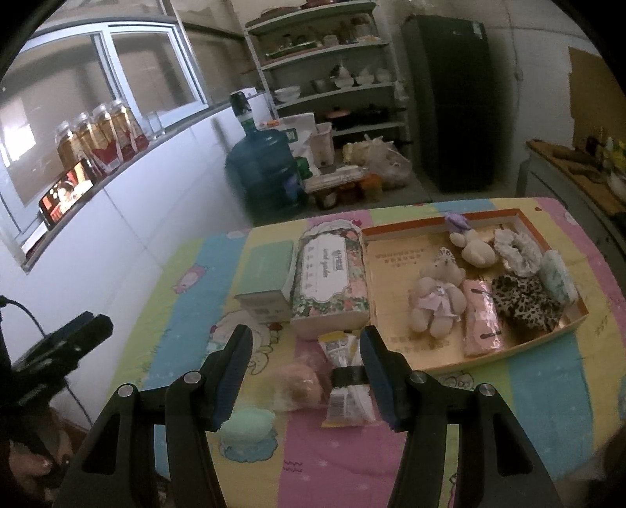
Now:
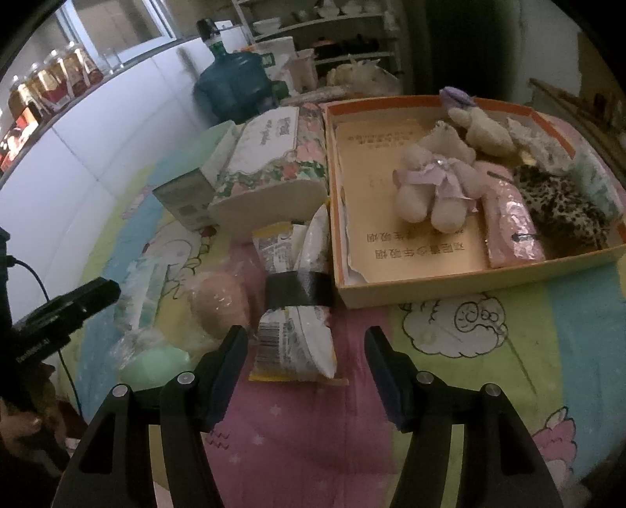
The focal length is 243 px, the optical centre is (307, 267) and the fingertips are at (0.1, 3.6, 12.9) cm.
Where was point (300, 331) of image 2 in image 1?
[356, 398]
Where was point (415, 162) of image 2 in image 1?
[423, 291]
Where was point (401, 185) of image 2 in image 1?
[413, 307]
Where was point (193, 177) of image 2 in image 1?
[274, 293]
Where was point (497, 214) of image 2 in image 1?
[473, 321]
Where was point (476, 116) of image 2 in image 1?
[470, 239]
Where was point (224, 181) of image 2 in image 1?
[301, 303]
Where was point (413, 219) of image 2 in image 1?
[419, 330]
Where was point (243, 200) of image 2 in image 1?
[317, 319]
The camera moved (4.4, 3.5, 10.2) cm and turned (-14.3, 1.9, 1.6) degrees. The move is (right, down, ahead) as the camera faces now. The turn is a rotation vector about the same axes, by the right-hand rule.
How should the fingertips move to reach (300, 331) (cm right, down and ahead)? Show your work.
In image 1: (356, 398)
Lens distortion: too large to triangulate
Depth ~ 11.6 cm
Right of the camera = (x - centre x) * depth / focal length = (300 - 307) * 11.6 / 243 = -0.3 cm
Down from the camera = (y - centre y) * depth / focal length = (331 - 267) * 11.6 / 243 = 3.1 cm
Offset = (right, down, depth) - fingertips = (-0.3, 3.1, 11.6) - (0.1, 3.6, 12.9) = (-0.4, -0.5, -1.3) cm
Between the fingers? yes
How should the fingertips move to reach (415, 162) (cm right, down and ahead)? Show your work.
In image 1: (423, 291)
Lens distortion: too large to triangulate
Depth ~ 14.7 cm
Right of the camera ~ 7.6 cm
Down from the camera ~ -7.4 cm
Offset = (right, down, depth) - fingertips = (7.6, -7.4, 14.7) - (0.1, 3.6, 12.9) = (7.5, -11.0, 1.8) cm
Between the fingers? no
